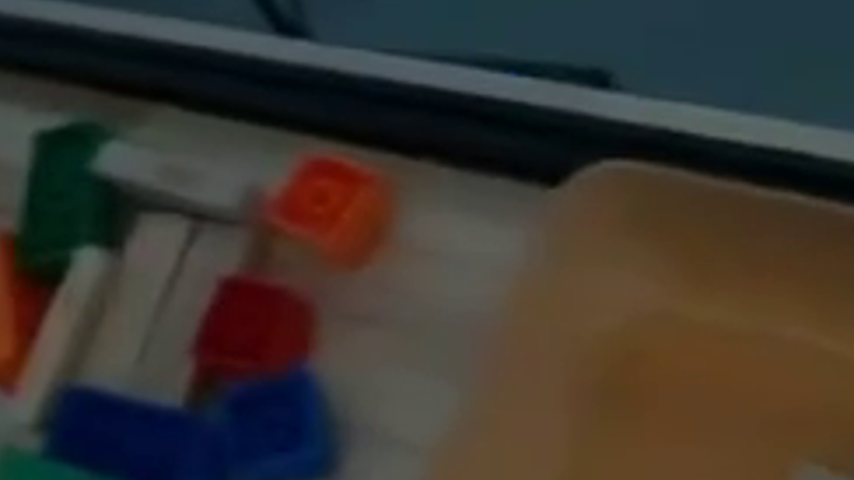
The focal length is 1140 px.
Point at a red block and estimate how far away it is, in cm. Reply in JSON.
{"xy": [257, 327], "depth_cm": 39.2}
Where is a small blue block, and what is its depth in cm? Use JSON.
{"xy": [274, 411], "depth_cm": 37.6}
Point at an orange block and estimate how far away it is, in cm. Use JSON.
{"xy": [327, 208], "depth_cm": 40.0}
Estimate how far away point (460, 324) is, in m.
0.387
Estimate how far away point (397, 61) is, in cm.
43.5
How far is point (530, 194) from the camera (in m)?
0.396
